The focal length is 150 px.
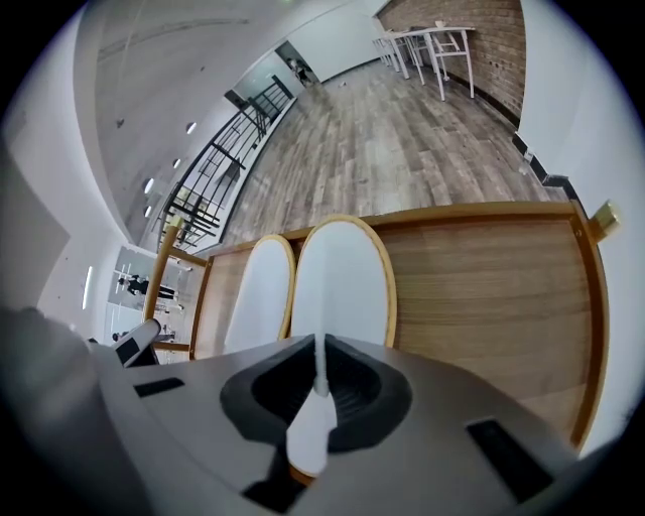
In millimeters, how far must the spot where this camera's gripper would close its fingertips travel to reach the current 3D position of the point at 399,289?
80

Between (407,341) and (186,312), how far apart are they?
12.292 ft

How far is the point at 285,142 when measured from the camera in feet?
7.38

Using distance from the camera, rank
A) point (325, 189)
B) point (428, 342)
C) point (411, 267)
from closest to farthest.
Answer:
1. point (428, 342)
2. point (411, 267)
3. point (325, 189)

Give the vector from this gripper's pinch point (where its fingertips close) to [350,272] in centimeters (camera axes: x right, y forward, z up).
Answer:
(3.1, 2.2, 4.5)

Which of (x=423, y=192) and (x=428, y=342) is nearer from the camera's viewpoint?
(x=428, y=342)

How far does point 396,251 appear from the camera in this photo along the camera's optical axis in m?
0.13

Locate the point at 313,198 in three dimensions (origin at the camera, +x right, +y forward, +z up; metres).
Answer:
(-0.067, 1.276, 0.571)

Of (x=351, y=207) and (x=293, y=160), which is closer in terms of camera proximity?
(x=351, y=207)

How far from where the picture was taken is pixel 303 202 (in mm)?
1333

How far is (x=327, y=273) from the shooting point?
0.14 metres

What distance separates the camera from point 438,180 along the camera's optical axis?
72.8cm

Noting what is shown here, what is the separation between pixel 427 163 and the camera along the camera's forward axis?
2.608ft

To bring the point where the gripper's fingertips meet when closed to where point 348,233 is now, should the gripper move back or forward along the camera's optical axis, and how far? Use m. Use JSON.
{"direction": "forward", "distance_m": 0.029}

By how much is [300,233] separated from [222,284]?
232 millimetres

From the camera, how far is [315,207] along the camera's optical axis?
121.8 cm

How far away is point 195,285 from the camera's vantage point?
97.53 inches

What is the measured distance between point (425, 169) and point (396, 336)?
3.751 feet

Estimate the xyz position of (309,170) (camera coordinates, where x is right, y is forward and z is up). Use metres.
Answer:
(-0.123, 1.468, 0.978)

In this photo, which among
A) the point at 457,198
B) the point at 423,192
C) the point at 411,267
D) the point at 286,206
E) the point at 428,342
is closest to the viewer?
the point at 428,342

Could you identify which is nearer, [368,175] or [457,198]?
[457,198]

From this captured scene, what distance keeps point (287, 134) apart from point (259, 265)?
3351mm

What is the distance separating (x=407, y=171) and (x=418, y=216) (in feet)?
3.50

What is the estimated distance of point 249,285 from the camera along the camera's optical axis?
0.19 m

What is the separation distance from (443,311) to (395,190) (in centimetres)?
100.3

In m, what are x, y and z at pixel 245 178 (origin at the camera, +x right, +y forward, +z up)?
(-1.454, 2.523, 1.611)

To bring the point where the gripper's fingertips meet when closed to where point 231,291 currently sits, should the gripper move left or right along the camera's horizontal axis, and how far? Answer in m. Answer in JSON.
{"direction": "left", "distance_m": 0.163}
